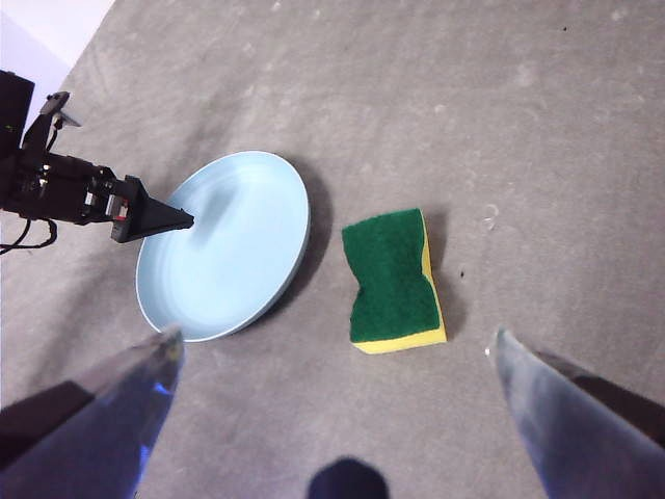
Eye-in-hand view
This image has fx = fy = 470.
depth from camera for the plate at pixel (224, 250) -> 473 mm
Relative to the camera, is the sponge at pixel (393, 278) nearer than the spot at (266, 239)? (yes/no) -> yes
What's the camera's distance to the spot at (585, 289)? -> 315 mm
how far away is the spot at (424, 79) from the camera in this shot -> 459 mm
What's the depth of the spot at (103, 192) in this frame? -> 405 mm
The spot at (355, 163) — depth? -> 453 mm
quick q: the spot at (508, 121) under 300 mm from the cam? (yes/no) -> no
